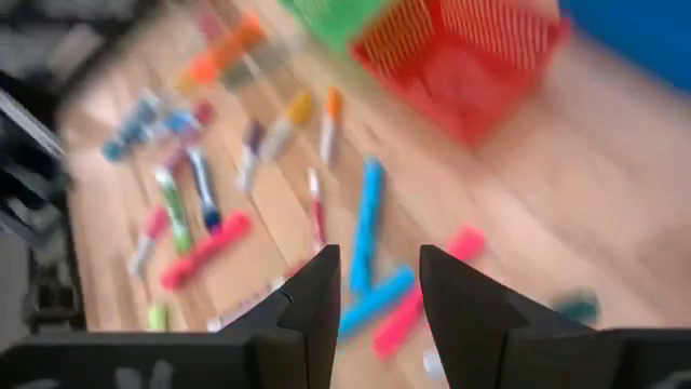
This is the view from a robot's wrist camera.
> Estimate, in the real 3D scene, the distance from the spot at 282,82 to the spot at 491,286. (in millimetres) Reply in plain English.
Measured point to point, the spot at 282,82 and the spot at 491,286 are 408 mm apart.
> How far off is the spot at 236,230 from the spot at 642,243 in millimetres? Reply in plain English.
In the real scene, the spot at 642,243 and the spot at 236,230 are separated by 347 mm, point to point.
> What depth does the camera see the spot at 430,372 at in millimetres? Reply in plain English.
Along the camera's viewing axis, the spot at 430,372 is 258 mm out.
> Tell me the distance from the camera to the spot at 236,230. (in millimetres) Reply in plain English.
The distance from the camera to the spot at 236,230 is 373 mm.
> how much farther is the spot at 282,82 compared to the spot at 491,286
(in millimetres) Reply in plain English.
Seen from the camera, the spot at 282,82 lies further off than the spot at 491,286 by about 358 mm.
> Which is nearer to the camera, would you say: the spot at 335,189 or the spot at 42,169? Reply in plain English.
Comparing the spot at 335,189 with the spot at 42,169, the nearer to the camera is the spot at 335,189.
> How far into the scene is the spot at 642,243, counting from the camera in millimetres? Reply in plain English.
From the look of it, the spot at 642,243 is 233 mm from the camera.
